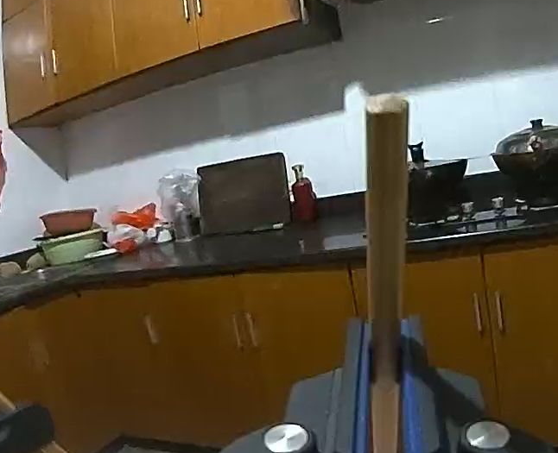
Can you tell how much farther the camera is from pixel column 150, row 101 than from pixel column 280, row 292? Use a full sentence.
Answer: The range offset of pixel column 150, row 101 beyond pixel column 280, row 292 is 0.81 m.
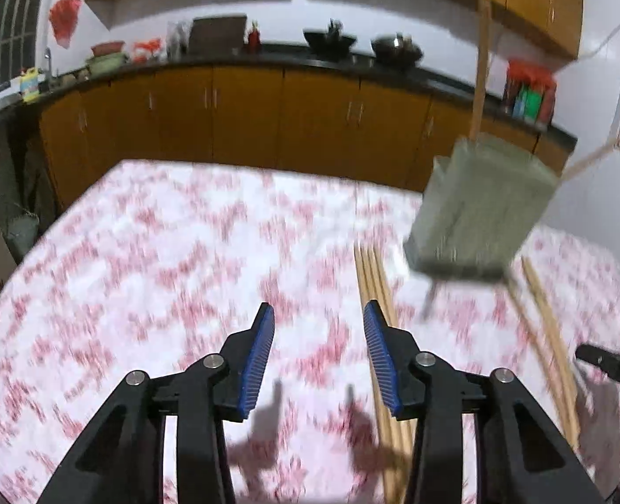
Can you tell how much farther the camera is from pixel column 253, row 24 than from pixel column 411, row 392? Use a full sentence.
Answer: The range offset of pixel column 253, row 24 beyond pixel column 411, row 392 is 1.25 m.
